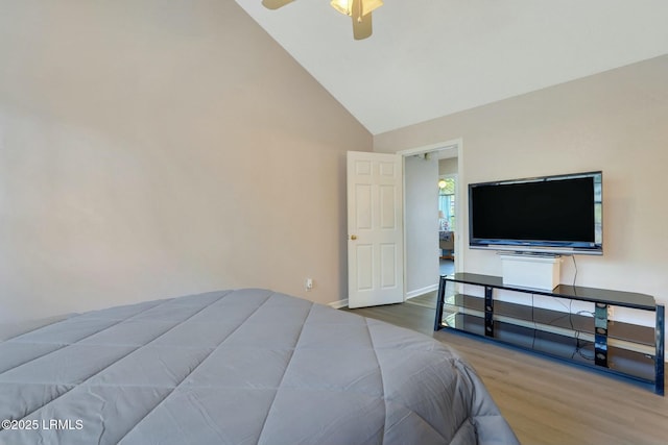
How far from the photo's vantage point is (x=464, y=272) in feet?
11.1

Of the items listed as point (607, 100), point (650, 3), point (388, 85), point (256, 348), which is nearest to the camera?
point (256, 348)

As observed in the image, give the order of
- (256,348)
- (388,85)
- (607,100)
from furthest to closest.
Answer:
(388,85), (607,100), (256,348)

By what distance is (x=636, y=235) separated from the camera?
239 centimetres

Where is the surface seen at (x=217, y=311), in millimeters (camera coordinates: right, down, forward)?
(-583, 444, 1470)

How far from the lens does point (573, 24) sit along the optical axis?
2.29 m

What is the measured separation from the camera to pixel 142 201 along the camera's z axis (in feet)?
8.05

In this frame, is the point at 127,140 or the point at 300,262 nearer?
the point at 127,140

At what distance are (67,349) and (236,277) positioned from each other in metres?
1.97

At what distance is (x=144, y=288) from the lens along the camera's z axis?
2.46 m

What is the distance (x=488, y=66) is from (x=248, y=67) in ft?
7.90

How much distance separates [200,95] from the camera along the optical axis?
9.09ft

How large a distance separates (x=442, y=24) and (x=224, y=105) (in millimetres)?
2162

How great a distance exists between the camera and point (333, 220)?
3.82 m

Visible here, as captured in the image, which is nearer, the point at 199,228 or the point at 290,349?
the point at 290,349

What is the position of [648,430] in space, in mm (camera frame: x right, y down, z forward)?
(1711, 1135, 1596)

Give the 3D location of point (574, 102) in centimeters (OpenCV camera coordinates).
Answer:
(218, -109, 266)

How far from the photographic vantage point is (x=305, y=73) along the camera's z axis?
3566 mm

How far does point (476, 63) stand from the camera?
2836 millimetres

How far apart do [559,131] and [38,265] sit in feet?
14.4

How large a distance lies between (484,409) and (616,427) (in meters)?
1.35

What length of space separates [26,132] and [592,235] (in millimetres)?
4292

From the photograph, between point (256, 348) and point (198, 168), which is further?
point (198, 168)
